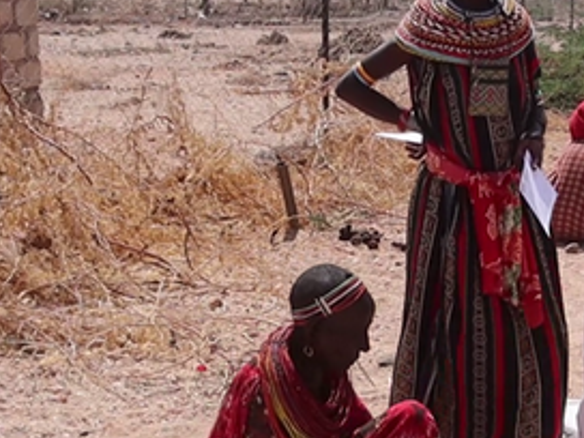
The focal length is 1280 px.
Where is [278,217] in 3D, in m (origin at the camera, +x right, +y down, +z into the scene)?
(-0.08, -0.01, 7.44)

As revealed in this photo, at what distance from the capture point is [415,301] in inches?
139

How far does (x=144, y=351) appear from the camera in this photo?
5.28 metres

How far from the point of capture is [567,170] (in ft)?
22.6

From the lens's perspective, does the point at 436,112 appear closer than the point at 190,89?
Yes

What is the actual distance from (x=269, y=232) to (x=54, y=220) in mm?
1385

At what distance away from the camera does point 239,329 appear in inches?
219

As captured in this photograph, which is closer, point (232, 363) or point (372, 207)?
point (232, 363)

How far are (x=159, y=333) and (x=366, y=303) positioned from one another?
8.56 ft

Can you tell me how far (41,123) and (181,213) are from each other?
0.85 metres

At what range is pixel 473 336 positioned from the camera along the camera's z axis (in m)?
3.48

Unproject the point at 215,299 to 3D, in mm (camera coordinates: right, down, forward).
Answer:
(-346, 371, 5974)

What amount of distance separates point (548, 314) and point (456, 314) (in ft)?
0.84

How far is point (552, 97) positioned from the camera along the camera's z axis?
1187 cm

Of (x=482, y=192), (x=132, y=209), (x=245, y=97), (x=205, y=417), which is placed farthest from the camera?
(x=245, y=97)

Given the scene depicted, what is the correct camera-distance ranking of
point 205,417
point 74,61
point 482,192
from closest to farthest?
point 482,192 → point 205,417 → point 74,61

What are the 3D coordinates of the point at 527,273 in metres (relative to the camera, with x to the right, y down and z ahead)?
(0.63, 0.15, 3.41)

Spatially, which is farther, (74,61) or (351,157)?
(74,61)

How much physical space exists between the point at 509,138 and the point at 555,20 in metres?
18.2

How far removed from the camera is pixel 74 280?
5.84 meters

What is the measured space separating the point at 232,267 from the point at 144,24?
15.1 metres

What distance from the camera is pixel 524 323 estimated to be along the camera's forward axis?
345 cm

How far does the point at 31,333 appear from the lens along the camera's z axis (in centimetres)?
541
